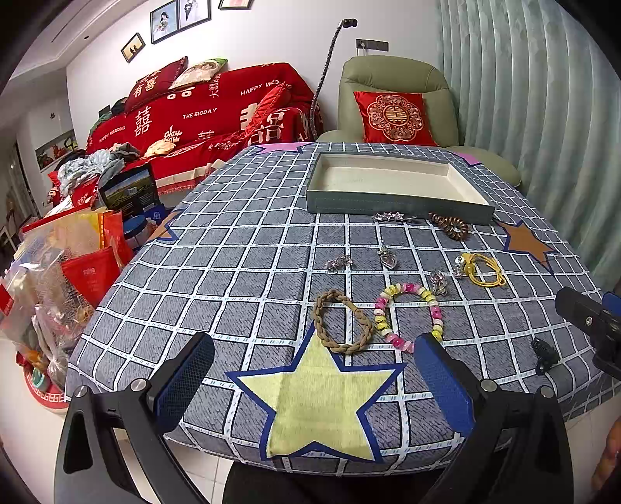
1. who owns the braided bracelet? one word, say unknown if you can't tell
Unknown
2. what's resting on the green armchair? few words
a red patterned cushion
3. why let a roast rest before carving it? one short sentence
Resting lets the juices settle back into the meat so less runs out when you cut it.
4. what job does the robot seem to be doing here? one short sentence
It seems to be picking up bracelets and small accessories from the table, probably to put them in the tray.
5. How much distance separates the camera from the green armchair located at x=396, y=74? Roughly is fine. Spell it out.
One thousand seventy-eight millimetres
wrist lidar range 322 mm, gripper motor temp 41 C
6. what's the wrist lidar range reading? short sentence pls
The wrist lidar range reads 322 mm.
7. distance from the red sofa located at x=202, y=119 to the shallow grey tray located at x=391, y=202? Roughly is fine. Spell it out.
One thousand eight hundred twenty-two millimetres
8. Is the camera more than 200 millimetres away from the shallow grey tray located at x=391, y=202?
Yes
